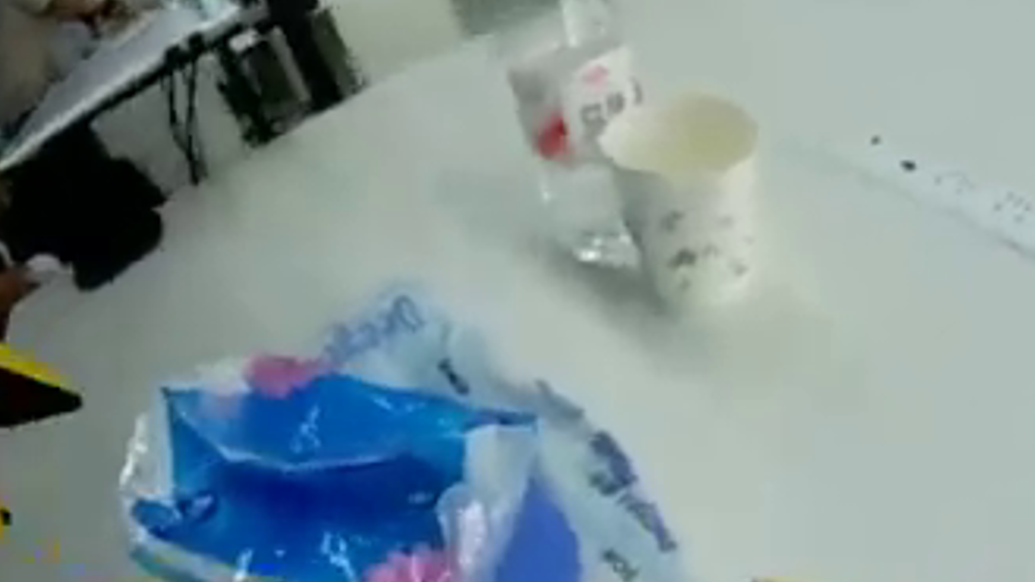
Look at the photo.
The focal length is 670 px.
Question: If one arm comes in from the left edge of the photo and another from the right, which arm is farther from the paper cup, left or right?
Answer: left

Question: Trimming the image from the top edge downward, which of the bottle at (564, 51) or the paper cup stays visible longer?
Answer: the paper cup

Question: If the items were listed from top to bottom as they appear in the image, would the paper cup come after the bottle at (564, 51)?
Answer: yes

